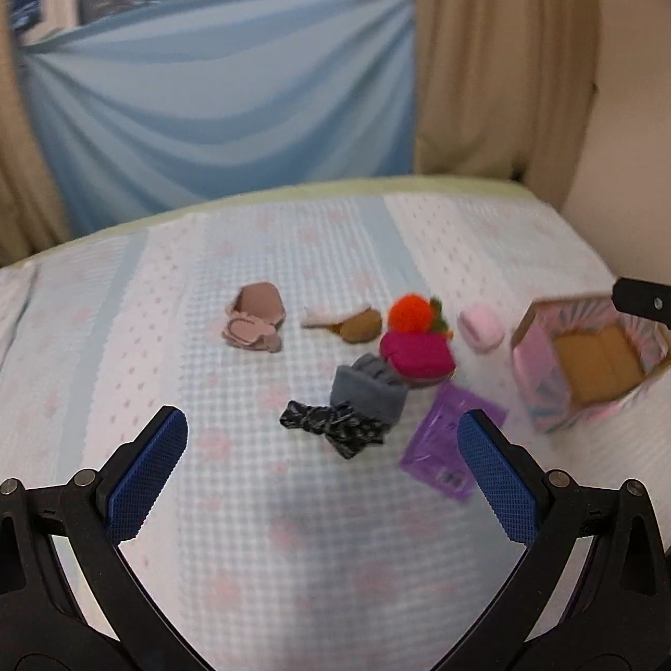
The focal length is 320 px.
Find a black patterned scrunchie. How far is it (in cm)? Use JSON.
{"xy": [348, 431], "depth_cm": 37.3}
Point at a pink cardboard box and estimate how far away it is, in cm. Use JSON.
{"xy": [571, 410], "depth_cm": 31.9}
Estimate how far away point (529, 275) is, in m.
0.64
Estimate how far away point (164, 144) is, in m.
0.72
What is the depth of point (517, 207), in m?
0.84
